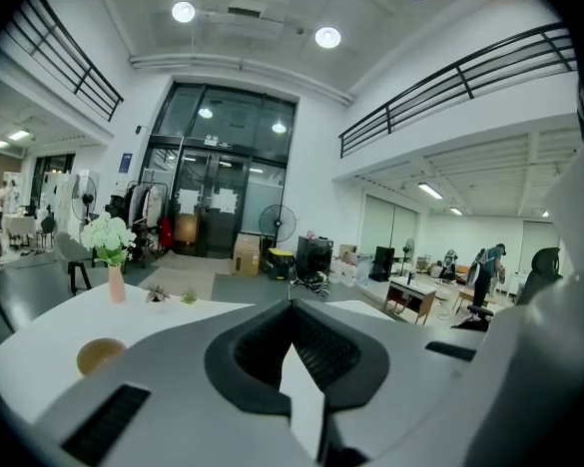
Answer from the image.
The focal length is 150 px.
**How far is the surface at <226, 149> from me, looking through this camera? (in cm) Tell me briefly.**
The surface at <226, 149> is at a depth of 319 cm.

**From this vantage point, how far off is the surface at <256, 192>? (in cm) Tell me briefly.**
From the viewpoint of this photo, the surface at <256, 192> is 365 cm away.

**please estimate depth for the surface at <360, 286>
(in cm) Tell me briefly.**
The surface at <360, 286> sits 360 cm from the camera.

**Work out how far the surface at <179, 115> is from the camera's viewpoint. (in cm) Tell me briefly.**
Looking through the camera, the surface at <179, 115> is about 276 cm away.

